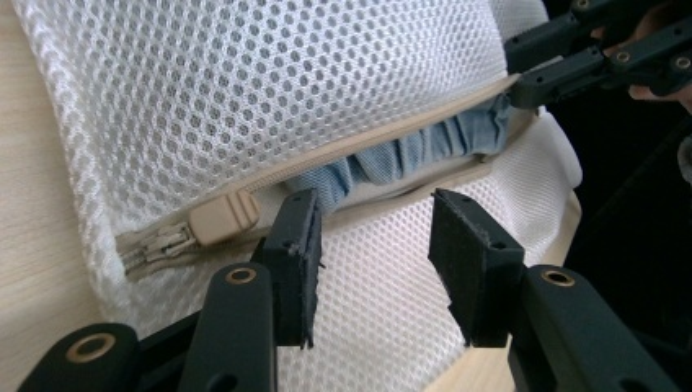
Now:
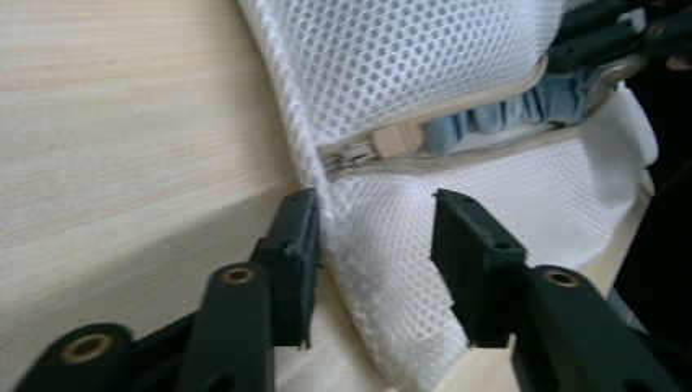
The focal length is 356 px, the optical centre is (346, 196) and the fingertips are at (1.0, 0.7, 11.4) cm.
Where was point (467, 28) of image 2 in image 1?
[339, 60]
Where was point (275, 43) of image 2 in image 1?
[66, 100]
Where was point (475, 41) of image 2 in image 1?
[351, 74]
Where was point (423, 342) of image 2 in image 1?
out of view
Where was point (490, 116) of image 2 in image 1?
[380, 163]
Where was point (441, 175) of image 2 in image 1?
[326, 236]
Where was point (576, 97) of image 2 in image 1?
[497, 127]
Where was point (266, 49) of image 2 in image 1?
[55, 108]
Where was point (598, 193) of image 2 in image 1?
[518, 231]
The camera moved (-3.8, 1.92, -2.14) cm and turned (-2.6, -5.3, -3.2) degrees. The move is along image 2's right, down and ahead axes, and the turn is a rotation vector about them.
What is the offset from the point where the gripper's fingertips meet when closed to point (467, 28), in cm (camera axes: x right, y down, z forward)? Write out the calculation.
Match in image 1: (339, 60)
Lens distortion: small
Corrected for the turn = (339, 60) rotated by (2.6, 5.3, 3.2) degrees = (380, 41)
Disparity in x = 380 - 467 = -87 px
Pixels from centre = 380 - 346 = 34 px
Depth = (focal length × move right - pixels from centre × move ahead) / disparity = (356 × (-3.8) - 34 × (-2.14)) / (-87) = (-1352.8 - (-72.76)) / (-87) = -1280.04 / (-87) = 14.7 cm
Right of the camera = (x - centre x) × depth / focal length = (467 - 346) × 14.7 / 356 = 5.0 cm
Down from the camera = (y - centre y) × depth / focal length = (28 - 196) × 14.7 / 356 = -6.9 cm
From the fingertips = (right, down, depth) - fingertips = (5.0, -6.9, 14.7) - (1.0, 0.7, 11.4) = (4.0, -7.6, 3.3) cm
Would the fingertips close on that exact spot? no
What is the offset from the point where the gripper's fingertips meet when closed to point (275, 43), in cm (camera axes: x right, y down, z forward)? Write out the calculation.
Match in image 1: (66, 100)
Lens distortion: small
Corrected for the turn = (66, 100) rotated by (2.6, 5.3, 3.2) degrees = (118, 75)
Disparity in x = 118 - 275 = -157 px
Pixels from centre = 118 - 346 = -228 px
Depth = (focal length × move right - pixels from centre × move ahead) / disparity = (356 × (-3.8) - (-228) × (-2.14)) / (-157) = (-1352.8 - 487.92) / (-157) = -1840.72 / (-157) = 11.7 cm
Right of the camera = (x - centre x) × depth / focal length = (275 - 346) × 11.7 / 356 = -2.3 cm
Down from the camera = (y - centre y) × depth / focal length = (43 - 196) × 11.7 / 356 = -5.0 cm
From the fingertips = (right, down, depth) - fingertips = (-2.3, -5.0, 11.7) - (1.0, 0.7, 11.4) = (-3.3, -5.7, 0.3) cm
Would the fingertips close on that exact spot? no
